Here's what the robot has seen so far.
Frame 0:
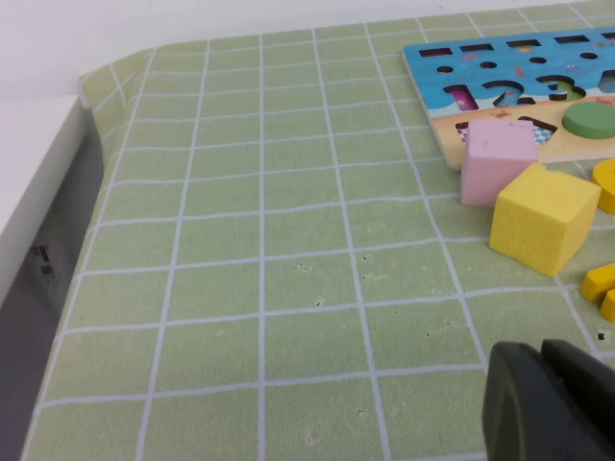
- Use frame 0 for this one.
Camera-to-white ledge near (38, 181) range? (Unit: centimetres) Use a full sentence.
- The white ledge near (38, 181) has a depth from the camera of 46.8 cm.
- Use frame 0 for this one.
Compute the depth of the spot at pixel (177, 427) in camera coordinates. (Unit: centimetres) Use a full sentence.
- The camera is separated from the spot at pixel (177, 427) by 23.7 cm.
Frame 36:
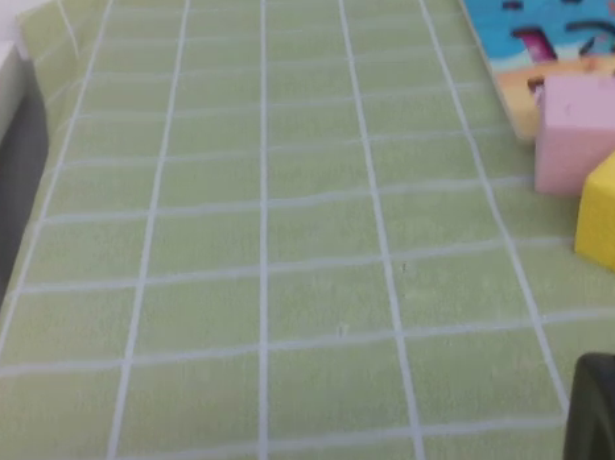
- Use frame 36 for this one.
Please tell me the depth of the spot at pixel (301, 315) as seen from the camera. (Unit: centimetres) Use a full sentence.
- In camera coordinates, the spot at pixel (301, 315) has a depth of 29.5 cm.
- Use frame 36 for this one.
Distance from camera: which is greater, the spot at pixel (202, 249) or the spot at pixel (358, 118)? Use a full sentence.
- Out of the spot at pixel (202, 249) and the spot at pixel (358, 118), the one further from the camera is the spot at pixel (358, 118).
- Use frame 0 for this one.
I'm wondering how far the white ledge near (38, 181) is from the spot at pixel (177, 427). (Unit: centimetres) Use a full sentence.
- The Euclidean distance from the spot at pixel (177, 427) to the white ledge near (38, 181) measures 30.6 cm.
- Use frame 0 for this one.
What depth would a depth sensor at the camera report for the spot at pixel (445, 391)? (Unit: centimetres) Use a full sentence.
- The spot at pixel (445, 391) lies at roughly 24.2 cm from the camera.
